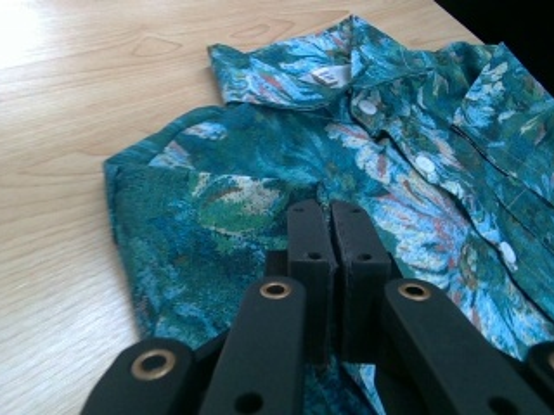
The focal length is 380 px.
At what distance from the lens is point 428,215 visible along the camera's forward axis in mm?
197

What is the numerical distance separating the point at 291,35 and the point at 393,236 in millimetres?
171

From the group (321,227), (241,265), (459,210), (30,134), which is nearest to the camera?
(321,227)

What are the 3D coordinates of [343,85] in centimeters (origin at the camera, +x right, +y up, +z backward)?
(4.5, 8.1, -24.9)

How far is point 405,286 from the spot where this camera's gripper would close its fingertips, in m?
0.042

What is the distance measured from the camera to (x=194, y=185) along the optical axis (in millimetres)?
157

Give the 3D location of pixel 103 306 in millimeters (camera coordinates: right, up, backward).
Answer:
(-62, -36, -136)

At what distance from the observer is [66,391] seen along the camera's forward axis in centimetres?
11.9

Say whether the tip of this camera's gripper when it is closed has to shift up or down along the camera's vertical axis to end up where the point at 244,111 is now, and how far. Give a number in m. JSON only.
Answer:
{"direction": "up", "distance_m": 0.055}

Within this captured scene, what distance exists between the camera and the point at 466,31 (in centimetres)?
38.7

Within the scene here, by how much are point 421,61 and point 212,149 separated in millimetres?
187

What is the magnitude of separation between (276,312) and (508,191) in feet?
0.806

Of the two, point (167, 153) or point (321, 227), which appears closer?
point (321, 227)

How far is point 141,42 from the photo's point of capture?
217 millimetres

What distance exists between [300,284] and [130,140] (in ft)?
0.444

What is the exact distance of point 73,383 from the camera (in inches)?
4.77

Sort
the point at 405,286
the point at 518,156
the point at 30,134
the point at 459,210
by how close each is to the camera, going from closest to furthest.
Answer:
1. the point at 405,286
2. the point at 30,134
3. the point at 459,210
4. the point at 518,156

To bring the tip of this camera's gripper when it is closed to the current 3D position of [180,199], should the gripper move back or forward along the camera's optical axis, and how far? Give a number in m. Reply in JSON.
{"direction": "forward", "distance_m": 0.038}

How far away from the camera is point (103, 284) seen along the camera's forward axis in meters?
0.140

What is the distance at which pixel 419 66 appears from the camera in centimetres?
27.0

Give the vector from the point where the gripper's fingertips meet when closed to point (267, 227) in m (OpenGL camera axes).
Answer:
(-0.017, 0.000, -0.037)

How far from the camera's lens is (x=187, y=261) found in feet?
0.452

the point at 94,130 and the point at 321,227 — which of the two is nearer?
the point at 321,227

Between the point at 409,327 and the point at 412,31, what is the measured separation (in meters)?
0.355

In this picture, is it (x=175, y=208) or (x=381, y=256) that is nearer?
(x=381, y=256)

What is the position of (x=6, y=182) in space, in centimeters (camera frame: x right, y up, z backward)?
(-10.5, 1.0, -14.9)

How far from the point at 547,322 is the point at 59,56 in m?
0.292
